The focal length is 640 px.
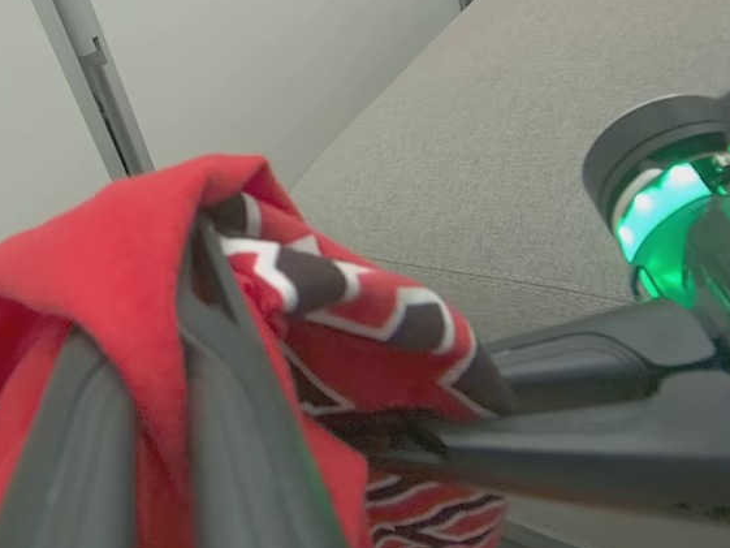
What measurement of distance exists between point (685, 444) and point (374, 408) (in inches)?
1.95

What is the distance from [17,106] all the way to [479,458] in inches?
24.61

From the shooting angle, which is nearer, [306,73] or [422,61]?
[422,61]

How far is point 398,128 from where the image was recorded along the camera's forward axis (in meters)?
0.629

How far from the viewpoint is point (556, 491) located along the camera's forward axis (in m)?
0.131

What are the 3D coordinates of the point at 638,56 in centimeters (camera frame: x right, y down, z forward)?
(22.9, -18.8, 60.0)

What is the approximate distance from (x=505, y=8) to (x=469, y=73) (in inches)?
8.07

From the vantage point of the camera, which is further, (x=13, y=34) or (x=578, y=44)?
(x=578, y=44)

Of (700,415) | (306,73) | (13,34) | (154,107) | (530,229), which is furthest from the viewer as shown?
(306,73)

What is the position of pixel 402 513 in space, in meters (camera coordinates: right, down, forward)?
(0.007, 0.048, 0.143)

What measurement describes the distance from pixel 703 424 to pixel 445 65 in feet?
2.121

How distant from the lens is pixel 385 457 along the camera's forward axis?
0.418ft

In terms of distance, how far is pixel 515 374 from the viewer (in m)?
0.143

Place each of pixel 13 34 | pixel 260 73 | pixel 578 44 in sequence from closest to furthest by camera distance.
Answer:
pixel 13 34 < pixel 578 44 < pixel 260 73

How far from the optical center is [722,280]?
14.3cm

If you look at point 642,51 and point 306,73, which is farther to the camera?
point 306,73

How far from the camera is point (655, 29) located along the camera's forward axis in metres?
0.636

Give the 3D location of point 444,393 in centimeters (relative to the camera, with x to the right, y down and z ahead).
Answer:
(1.3, 2.0, 12.3)

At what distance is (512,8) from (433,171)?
372mm

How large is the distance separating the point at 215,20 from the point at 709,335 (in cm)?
81.8

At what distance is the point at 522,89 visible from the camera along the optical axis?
1.985 feet

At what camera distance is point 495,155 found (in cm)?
53.7

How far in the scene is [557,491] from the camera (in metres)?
0.131
